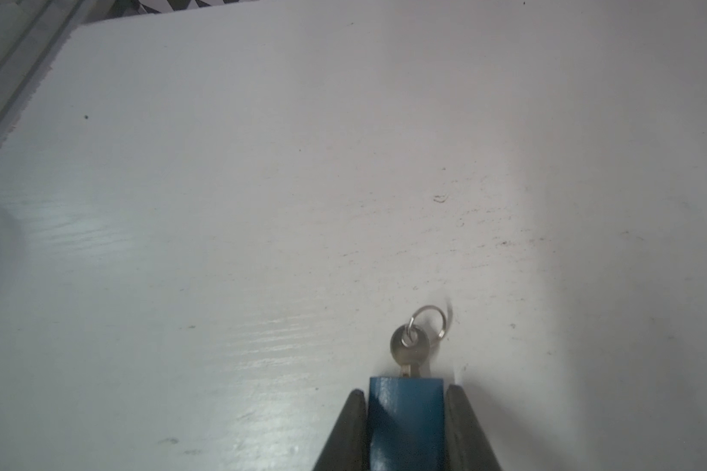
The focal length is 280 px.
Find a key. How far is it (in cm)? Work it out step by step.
Pixel: (408, 347)
Endpoints: (390, 350), (429, 350)
Span in the image = 429 − 390 = 39 px
True span ≈ 1.4 cm
Depth = focal length × true span ÷ span in the image = 280 × 1.4 ÷ 39 = 10.1 cm
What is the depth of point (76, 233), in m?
0.140
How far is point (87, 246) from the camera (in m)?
0.137
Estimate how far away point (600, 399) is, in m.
0.095
